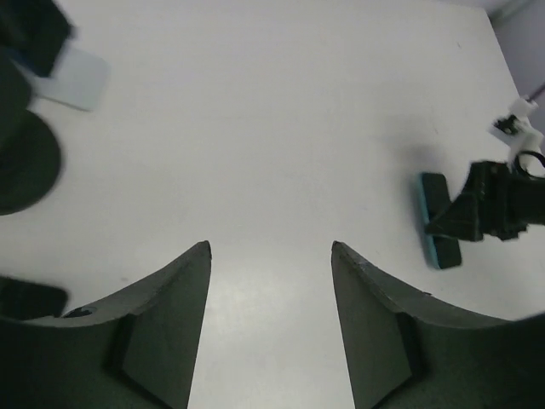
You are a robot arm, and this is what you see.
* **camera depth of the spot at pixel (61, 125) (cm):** 34
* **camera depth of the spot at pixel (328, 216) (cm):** 43
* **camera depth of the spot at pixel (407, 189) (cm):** 50
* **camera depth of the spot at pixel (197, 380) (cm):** 33
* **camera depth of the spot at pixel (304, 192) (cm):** 43
